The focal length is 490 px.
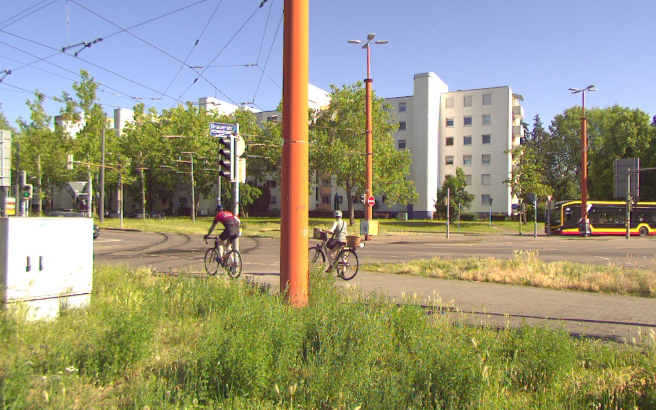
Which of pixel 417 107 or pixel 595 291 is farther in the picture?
pixel 417 107

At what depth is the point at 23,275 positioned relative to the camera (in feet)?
21.6

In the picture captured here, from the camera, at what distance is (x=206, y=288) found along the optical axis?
780cm

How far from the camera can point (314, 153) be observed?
54.3 meters

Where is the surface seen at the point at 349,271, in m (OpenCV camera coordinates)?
(0.51, 1.52, 11.63)

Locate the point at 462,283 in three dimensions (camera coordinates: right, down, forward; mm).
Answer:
(2862, 1607, 10525)

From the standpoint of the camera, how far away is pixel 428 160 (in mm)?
70796

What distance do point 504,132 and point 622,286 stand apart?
209 ft

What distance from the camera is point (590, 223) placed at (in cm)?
4624

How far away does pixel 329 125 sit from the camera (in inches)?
2167

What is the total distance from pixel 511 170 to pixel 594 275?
2035 inches

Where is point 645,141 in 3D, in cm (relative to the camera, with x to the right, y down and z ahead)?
(4068, -785, 6345)

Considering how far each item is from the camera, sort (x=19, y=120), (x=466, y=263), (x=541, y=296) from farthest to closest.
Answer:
(x=19, y=120) > (x=466, y=263) > (x=541, y=296)

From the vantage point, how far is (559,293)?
9.25m

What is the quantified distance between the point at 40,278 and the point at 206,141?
56029mm

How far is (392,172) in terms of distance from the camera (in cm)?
5548

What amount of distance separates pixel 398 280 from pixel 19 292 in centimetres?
742

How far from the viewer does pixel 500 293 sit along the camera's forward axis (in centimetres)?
939

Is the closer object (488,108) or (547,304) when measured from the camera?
(547,304)

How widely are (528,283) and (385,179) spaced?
4350cm

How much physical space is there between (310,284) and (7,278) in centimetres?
412

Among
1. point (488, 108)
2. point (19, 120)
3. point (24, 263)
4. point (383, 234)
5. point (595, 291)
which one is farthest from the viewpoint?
point (488, 108)

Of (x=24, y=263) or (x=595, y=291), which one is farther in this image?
(x=595, y=291)
